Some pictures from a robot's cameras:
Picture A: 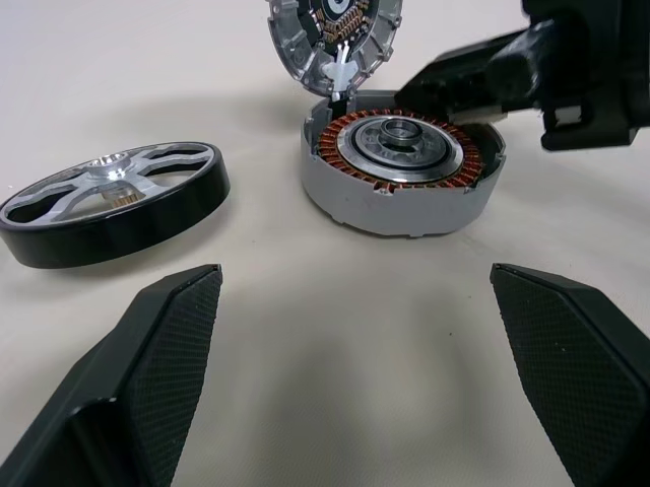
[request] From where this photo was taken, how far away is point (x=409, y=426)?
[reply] Depth: 11.3 centimetres.
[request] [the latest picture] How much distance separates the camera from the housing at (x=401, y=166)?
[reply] Close to 17.2 centimetres.
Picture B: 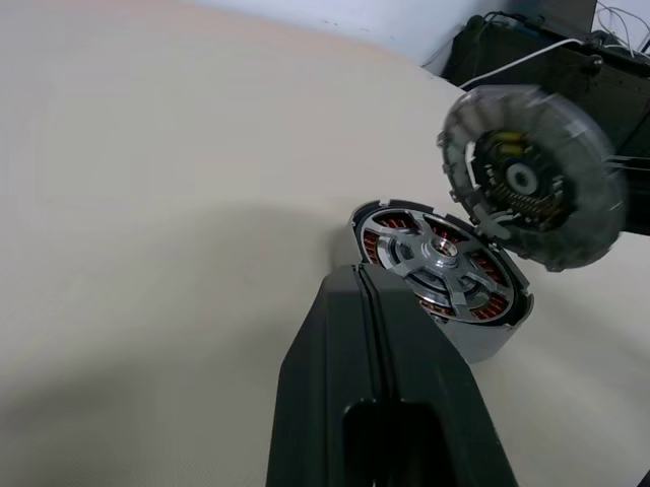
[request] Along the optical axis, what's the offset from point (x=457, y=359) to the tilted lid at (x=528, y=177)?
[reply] Around 9.9 centimetres deeper.
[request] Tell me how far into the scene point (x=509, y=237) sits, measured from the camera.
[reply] 19.1 centimetres, roughly.
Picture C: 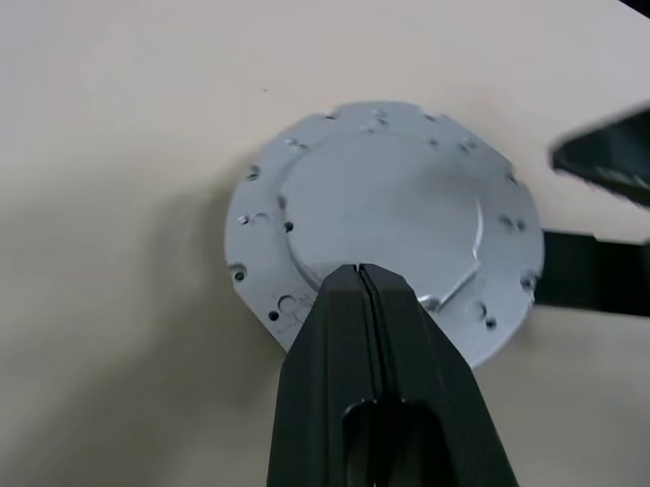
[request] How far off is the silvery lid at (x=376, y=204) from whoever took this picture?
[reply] The depth is 11.7 centimetres.
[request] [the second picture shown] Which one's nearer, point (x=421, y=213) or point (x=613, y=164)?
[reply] Point (x=613, y=164) is the nearer one.
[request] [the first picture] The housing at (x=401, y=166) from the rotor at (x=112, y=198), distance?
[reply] Just about 11.5 centimetres.
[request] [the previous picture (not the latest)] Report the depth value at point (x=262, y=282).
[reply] About 17.8 centimetres from the camera.
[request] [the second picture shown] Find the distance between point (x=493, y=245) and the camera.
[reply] I'd estimate 21.2 centimetres.
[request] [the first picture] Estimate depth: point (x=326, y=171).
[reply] The depth is 16.3 centimetres.
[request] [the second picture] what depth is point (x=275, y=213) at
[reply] Approximately 22.3 centimetres.
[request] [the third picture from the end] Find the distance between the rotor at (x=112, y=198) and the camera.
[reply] I'd estimate 14.7 centimetres.
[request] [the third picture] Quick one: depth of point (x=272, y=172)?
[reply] It's 12.6 centimetres away.
